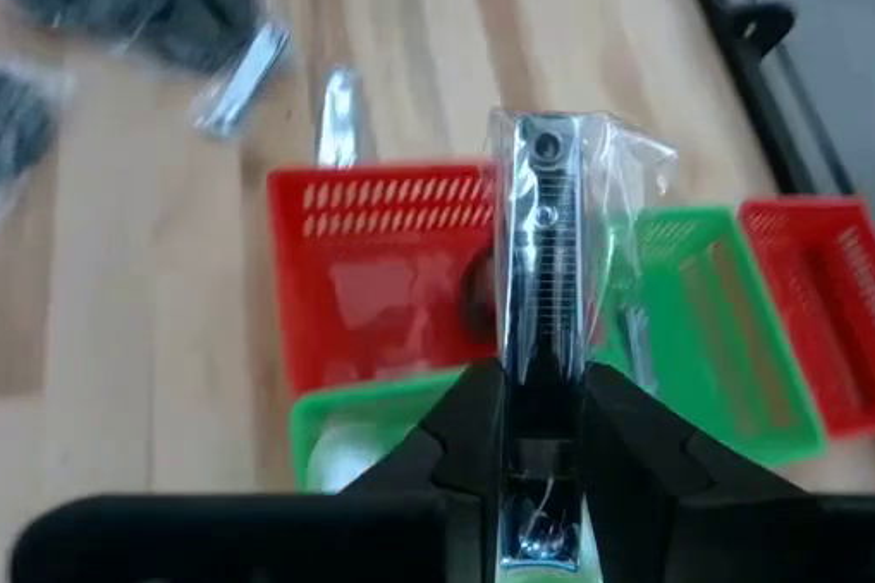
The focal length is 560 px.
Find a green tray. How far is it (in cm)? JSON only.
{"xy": [733, 387], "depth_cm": 34.8}
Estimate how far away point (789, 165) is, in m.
0.443
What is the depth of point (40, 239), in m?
0.271
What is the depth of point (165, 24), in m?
0.324
